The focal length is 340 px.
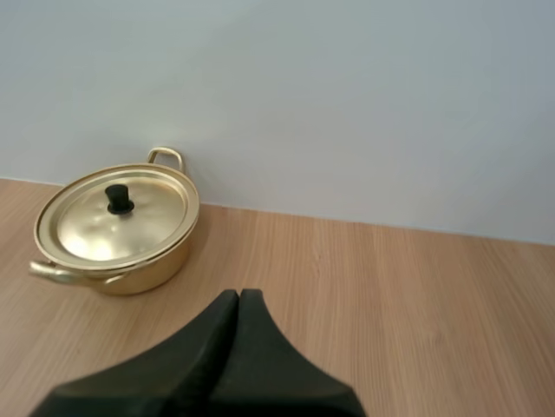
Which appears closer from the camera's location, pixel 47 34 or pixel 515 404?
pixel 515 404

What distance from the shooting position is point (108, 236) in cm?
34.1

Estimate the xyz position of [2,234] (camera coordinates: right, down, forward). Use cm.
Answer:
(-36.0, 2.9, 43.2)

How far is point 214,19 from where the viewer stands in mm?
328

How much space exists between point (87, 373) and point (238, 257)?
19.5cm

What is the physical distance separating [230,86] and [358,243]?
0.257m

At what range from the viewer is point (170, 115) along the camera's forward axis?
406mm

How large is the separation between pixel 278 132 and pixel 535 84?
0.270 metres

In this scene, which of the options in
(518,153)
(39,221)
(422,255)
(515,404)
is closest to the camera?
(515,404)

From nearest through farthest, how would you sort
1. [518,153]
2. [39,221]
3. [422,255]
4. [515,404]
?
1. [515,404]
2. [39,221]
3. [518,153]
4. [422,255]

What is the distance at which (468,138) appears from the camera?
38.1 centimetres

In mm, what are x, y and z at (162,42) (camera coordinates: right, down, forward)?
(-122, -177, 349)

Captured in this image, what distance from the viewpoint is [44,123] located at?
435 millimetres

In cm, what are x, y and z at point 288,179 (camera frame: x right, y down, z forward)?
(1.2, -4.3, 45.0)

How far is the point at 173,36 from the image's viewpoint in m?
0.343

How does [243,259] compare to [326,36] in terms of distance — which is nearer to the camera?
[326,36]

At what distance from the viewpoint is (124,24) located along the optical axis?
1.118 ft

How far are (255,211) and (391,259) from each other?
0.199m

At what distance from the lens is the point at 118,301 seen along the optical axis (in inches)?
14.60

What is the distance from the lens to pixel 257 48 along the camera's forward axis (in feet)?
1.121

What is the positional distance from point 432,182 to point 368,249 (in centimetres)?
11.7

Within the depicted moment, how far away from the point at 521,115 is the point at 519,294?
0.693ft

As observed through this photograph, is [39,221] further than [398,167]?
No
